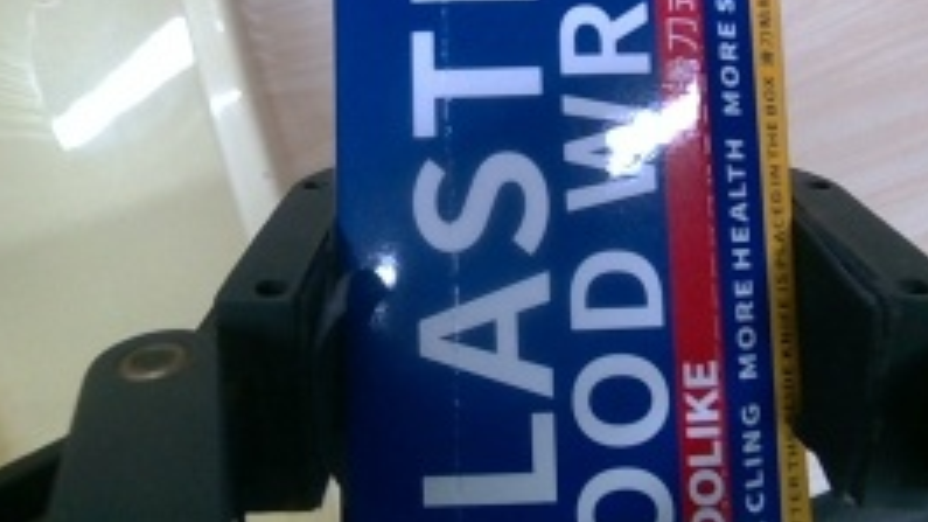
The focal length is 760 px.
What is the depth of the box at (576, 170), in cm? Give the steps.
Actual span ≈ 5.1 cm
Edge pixels: (341, 174), (786, 167)
Span in the image = √((786 − 341)² + (174 − 167)²) = 445 px
Depth = focal length × actual span ÷ span in the image = 760 × 5.1 ÷ 445 = 8.7 cm
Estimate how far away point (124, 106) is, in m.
0.305
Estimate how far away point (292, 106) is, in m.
0.318
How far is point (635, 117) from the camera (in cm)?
8.8
